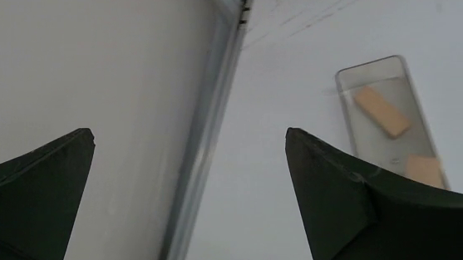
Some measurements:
**What's the overall length of the light-tan wooden block at <378, 109>, in cm?**
7.6 cm or so.

**Quick check: width of the light-tan wooden block at <378, 109>, in cm?**
Somewhere near 2.9 cm.

